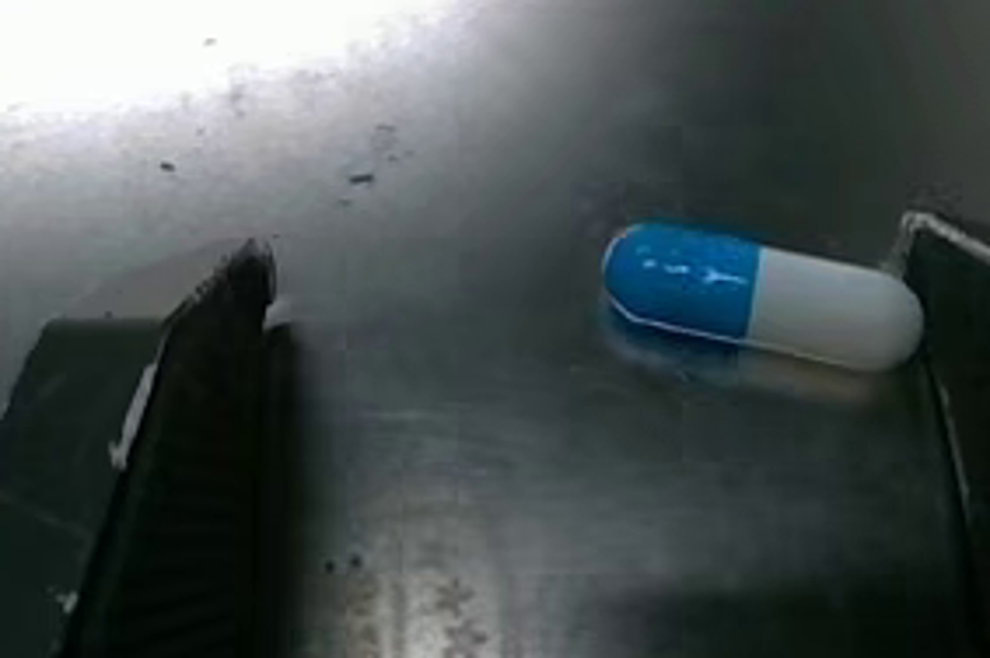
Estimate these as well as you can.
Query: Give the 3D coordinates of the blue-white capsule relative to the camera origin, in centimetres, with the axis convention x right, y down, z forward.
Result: [2.2, 0.8, 9.9]
